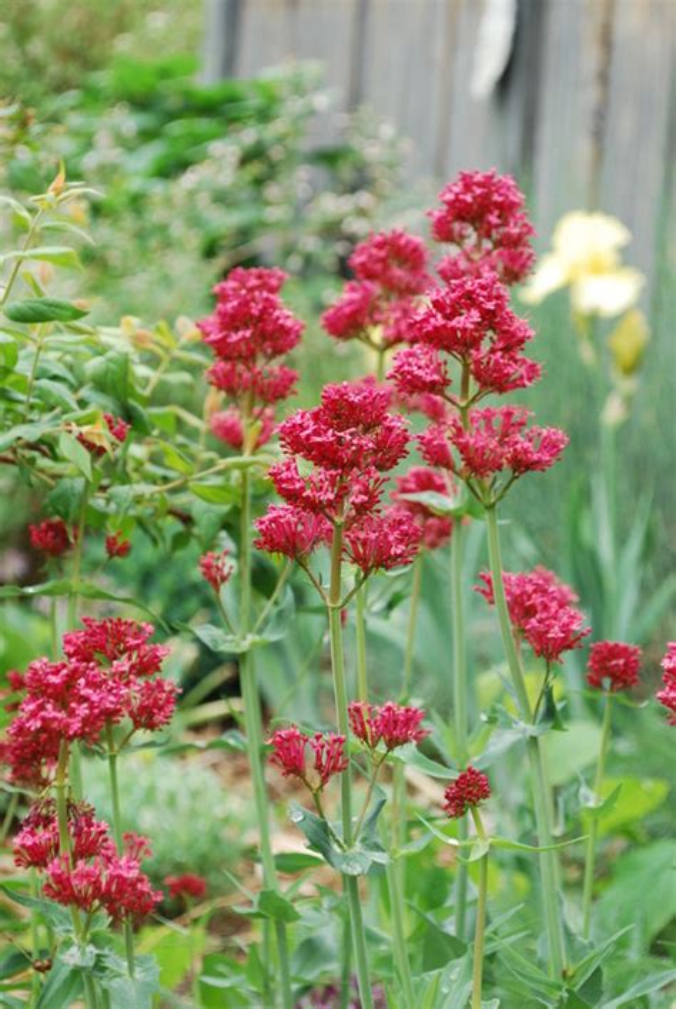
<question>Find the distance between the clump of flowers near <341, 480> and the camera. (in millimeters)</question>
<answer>~1028 mm</answer>
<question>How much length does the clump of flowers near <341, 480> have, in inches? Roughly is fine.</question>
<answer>~3 in</answer>
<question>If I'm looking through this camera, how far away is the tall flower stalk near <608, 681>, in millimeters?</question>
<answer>~1272 mm</answer>
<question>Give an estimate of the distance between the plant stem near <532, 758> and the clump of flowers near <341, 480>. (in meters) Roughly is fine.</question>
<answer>~0.23 m</answer>
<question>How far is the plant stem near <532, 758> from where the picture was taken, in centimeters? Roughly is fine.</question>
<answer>~116 cm</answer>
